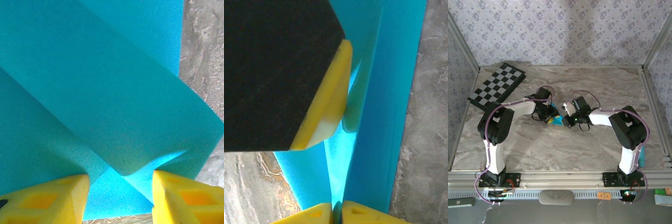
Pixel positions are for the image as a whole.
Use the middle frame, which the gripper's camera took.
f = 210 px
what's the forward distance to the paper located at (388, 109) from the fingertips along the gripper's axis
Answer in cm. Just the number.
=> 2.6
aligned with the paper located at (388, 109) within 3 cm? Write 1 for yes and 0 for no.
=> 0
